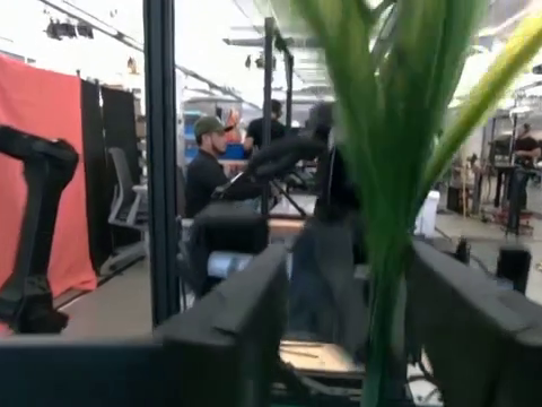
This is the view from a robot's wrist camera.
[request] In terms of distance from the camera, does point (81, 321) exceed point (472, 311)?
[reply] Yes
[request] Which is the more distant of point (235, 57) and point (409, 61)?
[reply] Point (235, 57)
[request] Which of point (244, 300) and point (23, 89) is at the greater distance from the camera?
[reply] Point (23, 89)
